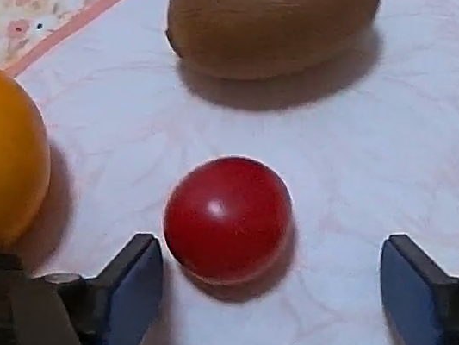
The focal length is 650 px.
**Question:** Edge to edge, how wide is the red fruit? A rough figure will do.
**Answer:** It's about 31 millimetres across.

